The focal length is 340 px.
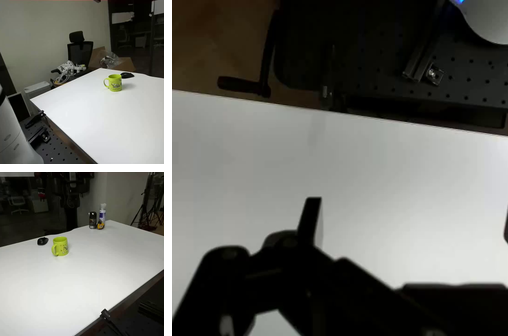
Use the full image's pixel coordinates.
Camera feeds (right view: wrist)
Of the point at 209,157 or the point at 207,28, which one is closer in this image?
the point at 209,157

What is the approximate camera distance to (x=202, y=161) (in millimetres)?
647

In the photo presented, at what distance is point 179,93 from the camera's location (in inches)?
25.25

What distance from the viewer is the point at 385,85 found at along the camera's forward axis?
59.3cm

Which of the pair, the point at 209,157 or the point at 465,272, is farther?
the point at 209,157

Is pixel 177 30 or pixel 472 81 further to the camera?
pixel 177 30

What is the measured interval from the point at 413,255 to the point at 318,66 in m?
0.377

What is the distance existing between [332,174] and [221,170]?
0.208 m

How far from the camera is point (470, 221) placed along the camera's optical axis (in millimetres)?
598

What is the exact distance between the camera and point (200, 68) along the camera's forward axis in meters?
1.525

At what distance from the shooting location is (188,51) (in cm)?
153.0

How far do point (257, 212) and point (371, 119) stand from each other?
27.1 centimetres

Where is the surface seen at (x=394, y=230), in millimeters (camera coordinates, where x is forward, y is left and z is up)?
(614, -98, -113)

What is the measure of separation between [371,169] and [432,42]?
238mm

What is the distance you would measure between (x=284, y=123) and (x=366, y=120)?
149 millimetres

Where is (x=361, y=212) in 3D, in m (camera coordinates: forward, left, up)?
(0.619, -0.039, -0.082)

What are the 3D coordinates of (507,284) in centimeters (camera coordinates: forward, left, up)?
(59.6, -29.7, -20.7)

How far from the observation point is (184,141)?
64.8cm

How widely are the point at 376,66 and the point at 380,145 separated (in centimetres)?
13.8

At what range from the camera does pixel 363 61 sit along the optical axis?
59.7 centimetres

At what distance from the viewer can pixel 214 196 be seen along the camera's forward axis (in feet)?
2.127

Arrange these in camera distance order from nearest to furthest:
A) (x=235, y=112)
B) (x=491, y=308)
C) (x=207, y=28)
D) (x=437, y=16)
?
(x=491, y=308) < (x=437, y=16) < (x=235, y=112) < (x=207, y=28)

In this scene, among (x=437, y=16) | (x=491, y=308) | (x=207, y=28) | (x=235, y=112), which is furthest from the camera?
(x=207, y=28)
